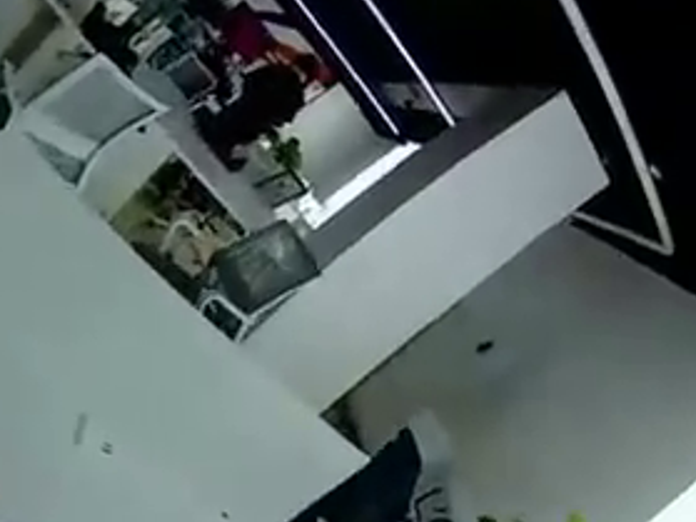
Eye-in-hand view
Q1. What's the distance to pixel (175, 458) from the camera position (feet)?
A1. 2.2 ft.

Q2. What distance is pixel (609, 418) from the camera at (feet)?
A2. 8.5 ft.

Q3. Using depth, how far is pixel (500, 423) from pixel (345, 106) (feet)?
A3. 12.6 ft.

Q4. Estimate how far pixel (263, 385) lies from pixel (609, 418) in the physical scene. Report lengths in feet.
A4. 7.5 ft.

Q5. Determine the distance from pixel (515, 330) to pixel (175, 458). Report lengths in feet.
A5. 10.7 ft.

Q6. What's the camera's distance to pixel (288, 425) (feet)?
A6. 3.6 ft.

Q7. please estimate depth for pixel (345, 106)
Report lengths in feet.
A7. 18.4 ft.

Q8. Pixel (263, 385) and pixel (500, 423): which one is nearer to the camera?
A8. Pixel (263, 385).

